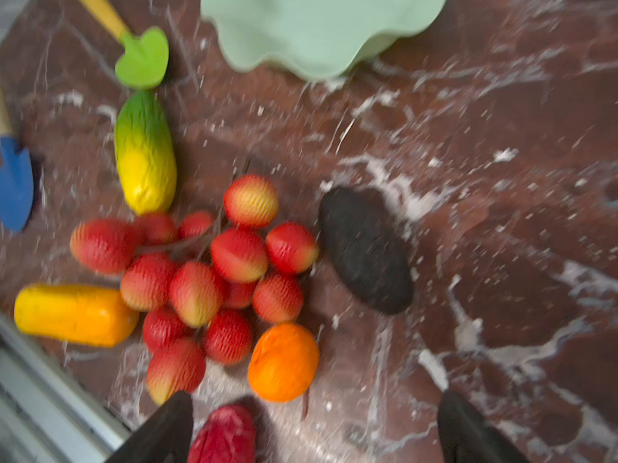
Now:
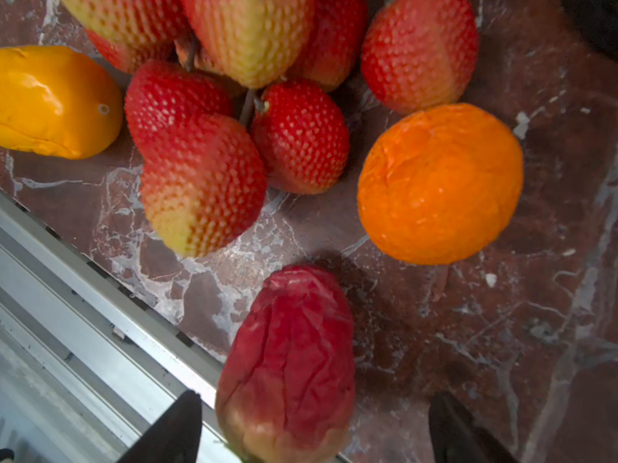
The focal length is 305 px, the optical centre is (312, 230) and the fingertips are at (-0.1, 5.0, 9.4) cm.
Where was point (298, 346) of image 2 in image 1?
[218, 453]
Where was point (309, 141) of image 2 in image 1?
[226, 342]
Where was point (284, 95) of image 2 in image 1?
[216, 321]
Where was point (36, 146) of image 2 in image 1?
[90, 340]
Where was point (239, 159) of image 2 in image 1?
[190, 360]
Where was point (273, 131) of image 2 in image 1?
[210, 338]
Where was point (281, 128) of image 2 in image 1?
[213, 337]
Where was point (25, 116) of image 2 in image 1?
[91, 328]
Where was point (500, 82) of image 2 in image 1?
[325, 300]
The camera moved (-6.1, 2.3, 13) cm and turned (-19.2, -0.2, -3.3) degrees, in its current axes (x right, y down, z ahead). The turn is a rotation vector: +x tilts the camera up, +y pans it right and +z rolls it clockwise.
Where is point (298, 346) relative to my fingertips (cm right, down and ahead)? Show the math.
Same point in image 1: (218, 453)
Lens distortion: small
Without the rotation = (218, 453) rotated by (19.2, 0.2, 3.3) degrees = (225, 318)
Shift in x = 225 - 298 = -73 px
Pixels from centre = 225 - 312 = -87 px
Depth = (focal length · move right - pixels from centre · move ahead) / shift = (305 · (-6.1) - (-87) · 13) / (-73) = (-1860.5 - (-1131)) / (-73) = -729.5 / (-73) = 10.0 cm
Right of the camera ≈ -0.5 cm
Down from the camera ≈ 3.5 cm
Offset = (right, down, depth) - fingertips = (-0.5, 3.5, 10.0) - (-0.1, 5.0, 9.4) = (-0.4, -1.5, 0.6) cm
Between the fingers? maybe
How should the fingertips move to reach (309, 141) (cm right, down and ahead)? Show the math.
Same point in image 1: (226, 342)
Lens distortion: small, but non-square pixels can throw off triangulation
Depth by eye ≈ 9.9 cm
Right of the camera ≈ -0.1 cm
Down from the camera ≈ -2.7 cm
Offset = (right, down, depth) - fingertips = (-0.1, -2.7, 9.9) - (-0.1, 5.0, 9.4) = (0.0, -7.7, 0.5) cm
Between the fingers? no
